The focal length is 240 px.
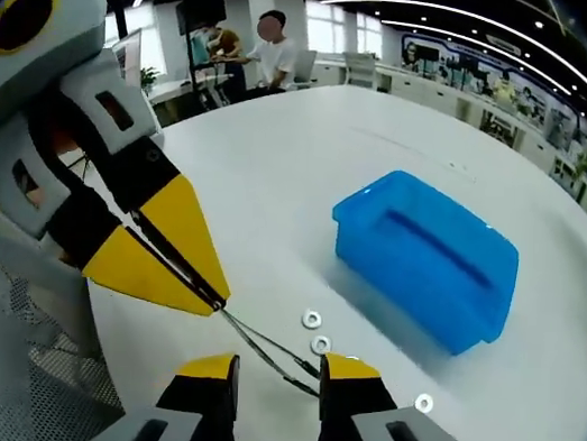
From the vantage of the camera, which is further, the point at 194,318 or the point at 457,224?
the point at 457,224

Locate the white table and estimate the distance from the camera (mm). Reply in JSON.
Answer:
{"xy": [285, 178], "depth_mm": 329}

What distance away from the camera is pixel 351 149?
1.329 ft

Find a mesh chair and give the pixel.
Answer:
(16,348)

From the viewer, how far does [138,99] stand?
0.225 ft

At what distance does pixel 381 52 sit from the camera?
13.983 ft

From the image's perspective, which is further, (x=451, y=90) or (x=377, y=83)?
(x=377, y=83)

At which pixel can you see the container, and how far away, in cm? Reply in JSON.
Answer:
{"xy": [427, 256], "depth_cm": 21.7}

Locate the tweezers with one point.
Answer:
[264, 356]

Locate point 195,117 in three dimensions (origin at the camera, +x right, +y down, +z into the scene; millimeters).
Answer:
(-295, -327, 642)

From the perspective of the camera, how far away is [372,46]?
13.521 ft

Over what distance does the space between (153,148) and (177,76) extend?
4.247m

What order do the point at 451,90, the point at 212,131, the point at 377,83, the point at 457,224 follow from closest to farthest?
the point at 457,224 → the point at 212,131 → the point at 451,90 → the point at 377,83

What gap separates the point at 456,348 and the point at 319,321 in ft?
0.389

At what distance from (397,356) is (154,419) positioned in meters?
0.168

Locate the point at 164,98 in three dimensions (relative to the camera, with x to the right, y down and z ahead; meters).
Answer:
(-1.020, -1.024, 1.536)

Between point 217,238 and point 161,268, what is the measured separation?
0.182 metres

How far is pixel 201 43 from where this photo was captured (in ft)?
3.915

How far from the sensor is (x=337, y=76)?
2.436 meters

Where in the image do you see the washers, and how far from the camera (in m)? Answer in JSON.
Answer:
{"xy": [311, 318], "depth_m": 0.177}

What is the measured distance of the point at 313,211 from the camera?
0.901ft

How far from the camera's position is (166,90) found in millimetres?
1633
